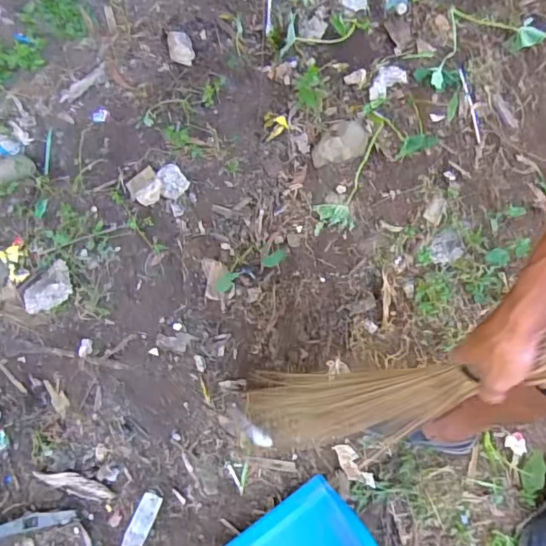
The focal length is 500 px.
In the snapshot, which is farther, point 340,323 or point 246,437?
point 340,323

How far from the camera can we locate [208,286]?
4.108 ft

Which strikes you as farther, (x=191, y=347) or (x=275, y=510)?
(x=191, y=347)

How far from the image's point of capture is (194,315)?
1.249 m

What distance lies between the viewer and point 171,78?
4.347 ft

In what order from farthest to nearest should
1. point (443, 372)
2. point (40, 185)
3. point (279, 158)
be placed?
1. point (279, 158)
2. point (40, 185)
3. point (443, 372)

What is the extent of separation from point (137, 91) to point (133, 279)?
1.656 feet

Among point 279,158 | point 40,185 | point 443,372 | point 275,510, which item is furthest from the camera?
point 279,158

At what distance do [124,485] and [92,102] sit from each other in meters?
0.942

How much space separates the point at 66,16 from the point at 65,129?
0.281m

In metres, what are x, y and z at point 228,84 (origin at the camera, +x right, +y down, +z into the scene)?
(-0.123, -0.525, 1.376)

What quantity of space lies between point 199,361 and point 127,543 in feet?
1.338

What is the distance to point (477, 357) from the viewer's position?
1.847ft

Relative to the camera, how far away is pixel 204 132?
133.2cm

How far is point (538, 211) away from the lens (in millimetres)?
1295

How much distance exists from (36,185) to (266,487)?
885 mm

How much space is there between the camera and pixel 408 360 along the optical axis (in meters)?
1.231

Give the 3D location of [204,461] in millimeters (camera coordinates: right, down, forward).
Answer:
(-154, 422, 1128)

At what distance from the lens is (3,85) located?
3.980ft

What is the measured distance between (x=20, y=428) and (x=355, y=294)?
853mm

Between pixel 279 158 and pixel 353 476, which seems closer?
pixel 353 476

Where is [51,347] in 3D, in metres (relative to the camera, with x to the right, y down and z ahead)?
(-0.533, 0.178, 1.185)

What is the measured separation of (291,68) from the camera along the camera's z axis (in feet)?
4.694
